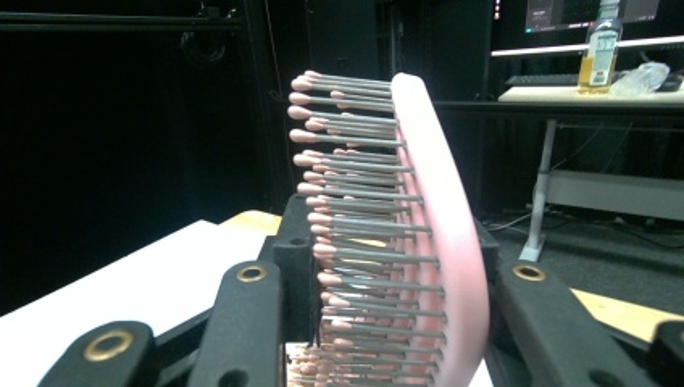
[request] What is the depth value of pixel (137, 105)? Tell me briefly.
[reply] 108.8 centimetres.
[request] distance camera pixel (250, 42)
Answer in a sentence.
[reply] It's 125.2 centimetres away.
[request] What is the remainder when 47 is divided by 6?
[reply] The remainder is 5.
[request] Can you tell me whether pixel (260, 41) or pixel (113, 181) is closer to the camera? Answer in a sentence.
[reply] Pretty sure it's pixel (113, 181).
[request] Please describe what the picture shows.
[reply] A black gripper holds a pink brush with round-tipped bristles above a work surface, with a desk bearing a bottle and other items in the dark background.
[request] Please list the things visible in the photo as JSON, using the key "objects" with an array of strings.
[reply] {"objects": ["pink hairbrush", "black gripper", "bottle", "clear crumpled plastic", "desk", "keyboard", "monitor", "white sheet", "cables", "floor"]}
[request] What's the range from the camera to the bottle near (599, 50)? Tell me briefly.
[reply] Maybe 92.8 centimetres.
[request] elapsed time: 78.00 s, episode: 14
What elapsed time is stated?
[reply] 78.00 s
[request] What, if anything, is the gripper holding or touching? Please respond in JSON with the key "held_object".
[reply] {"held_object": "pink hairbrush"}
